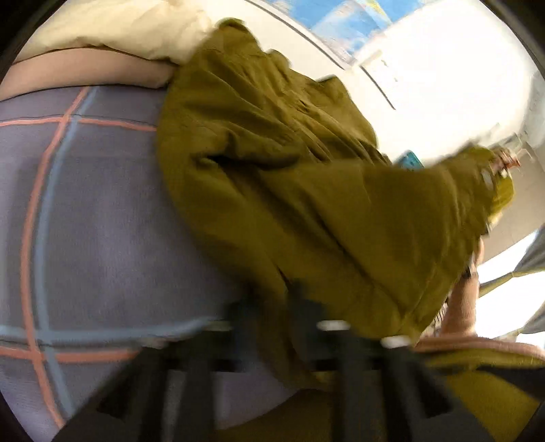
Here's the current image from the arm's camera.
[INFO] measured depth of the point at 390,134: 62.8 cm
[INFO] measured depth of the point at 344,113: 32.4 cm
[INFO] measured depth of the point at 140,187: 11.0 cm
[INFO] measured depth of the point at 173,354: 6.1 cm
